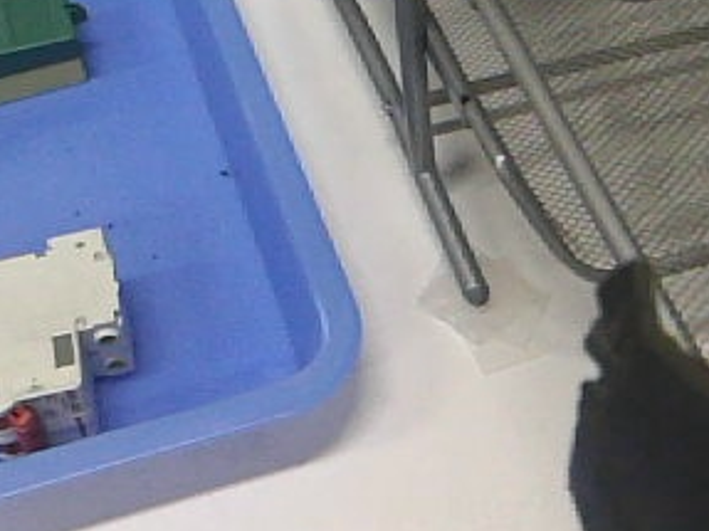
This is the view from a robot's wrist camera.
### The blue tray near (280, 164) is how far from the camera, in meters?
0.468 meters

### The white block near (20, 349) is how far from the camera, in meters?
0.411 meters

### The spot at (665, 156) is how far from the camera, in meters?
0.495 meters

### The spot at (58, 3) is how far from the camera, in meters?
0.523 meters

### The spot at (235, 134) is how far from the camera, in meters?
0.496 meters

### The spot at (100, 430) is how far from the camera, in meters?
0.433 meters

